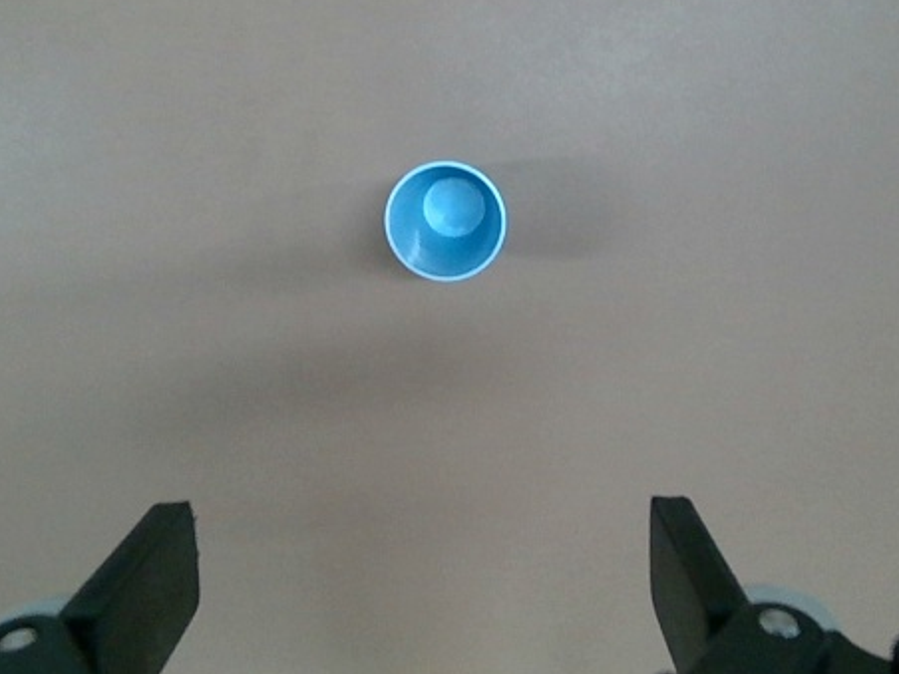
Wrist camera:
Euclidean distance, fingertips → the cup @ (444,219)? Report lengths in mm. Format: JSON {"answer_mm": 445}
